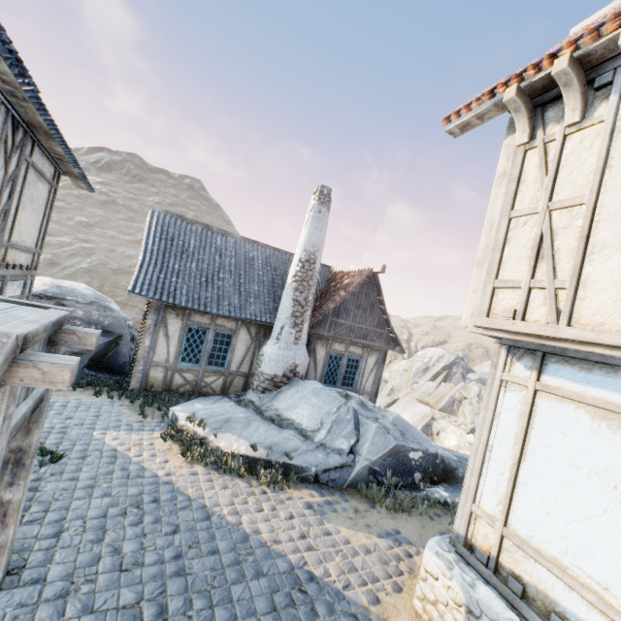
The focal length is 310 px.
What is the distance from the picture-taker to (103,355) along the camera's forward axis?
412 inches

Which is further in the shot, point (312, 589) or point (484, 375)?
point (484, 375)

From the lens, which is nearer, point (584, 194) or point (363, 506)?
point (584, 194)

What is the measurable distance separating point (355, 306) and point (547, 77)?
887 cm

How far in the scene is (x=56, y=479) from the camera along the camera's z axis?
204 inches

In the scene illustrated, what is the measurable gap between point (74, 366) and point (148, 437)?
600 cm

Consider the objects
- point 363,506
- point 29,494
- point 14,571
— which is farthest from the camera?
point 363,506

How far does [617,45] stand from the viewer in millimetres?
3055

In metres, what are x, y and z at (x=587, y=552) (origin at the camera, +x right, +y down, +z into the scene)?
(2.74, 2.39, 3.07)

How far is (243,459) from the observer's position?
267 inches

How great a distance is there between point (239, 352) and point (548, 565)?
30.1 ft

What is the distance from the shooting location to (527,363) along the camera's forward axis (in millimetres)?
3955

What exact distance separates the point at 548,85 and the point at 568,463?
4315 mm

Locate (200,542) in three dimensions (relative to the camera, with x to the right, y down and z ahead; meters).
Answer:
(-1.63, 3.44, 4.59)

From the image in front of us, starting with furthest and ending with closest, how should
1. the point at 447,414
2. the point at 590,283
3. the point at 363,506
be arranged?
the point at 447,414 > the point at 363,506 > the point at 590,283

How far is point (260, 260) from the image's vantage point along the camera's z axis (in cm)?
1238

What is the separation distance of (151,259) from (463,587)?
10.4m

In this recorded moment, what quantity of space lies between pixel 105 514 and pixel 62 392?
5.42 meters

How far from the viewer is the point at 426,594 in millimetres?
4258

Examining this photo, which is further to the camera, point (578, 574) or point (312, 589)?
point (312, 589)

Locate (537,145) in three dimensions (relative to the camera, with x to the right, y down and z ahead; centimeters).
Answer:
(279, -204, 383)

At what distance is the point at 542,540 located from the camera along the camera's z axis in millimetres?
3408

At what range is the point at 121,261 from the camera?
47844 mm
